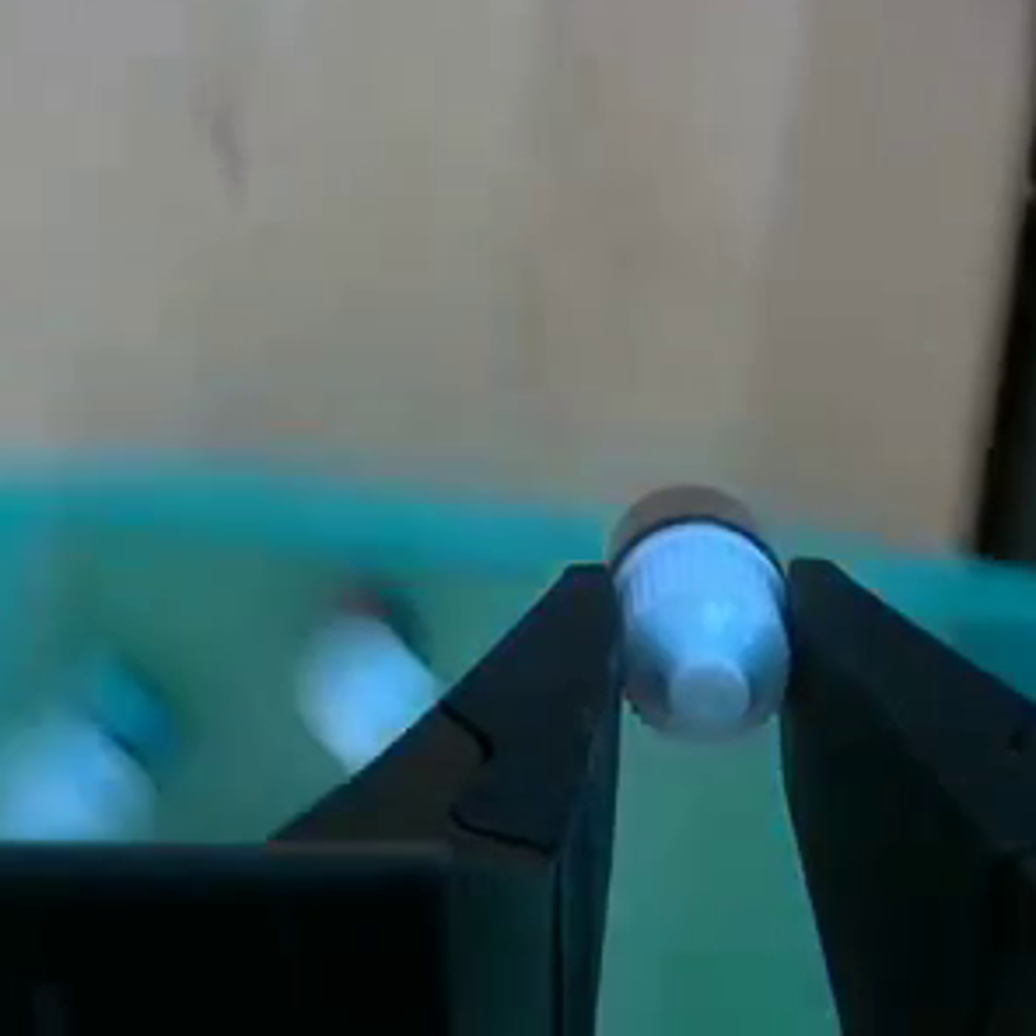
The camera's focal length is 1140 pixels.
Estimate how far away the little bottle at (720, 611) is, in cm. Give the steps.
Physical size ≈ 1.3 cm
Edges: (623, 621), (783, 605)
Size in pixels = √((783 − 623)² + (621 − 605)²) = 161 px
Depth = focal length × physical size / size in pixels = 1140 × 1.3 / 161 = 9.2 cm
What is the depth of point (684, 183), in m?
0.200
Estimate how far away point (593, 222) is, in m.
0.198
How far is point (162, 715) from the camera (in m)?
0.193
